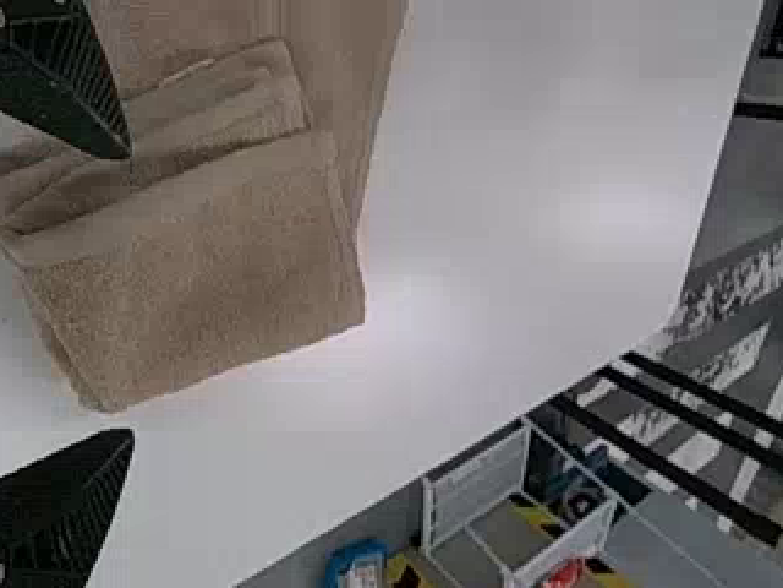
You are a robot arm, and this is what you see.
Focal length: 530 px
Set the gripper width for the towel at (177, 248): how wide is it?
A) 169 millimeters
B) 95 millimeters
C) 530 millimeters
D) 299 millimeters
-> A
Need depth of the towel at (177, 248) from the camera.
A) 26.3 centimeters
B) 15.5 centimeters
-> A
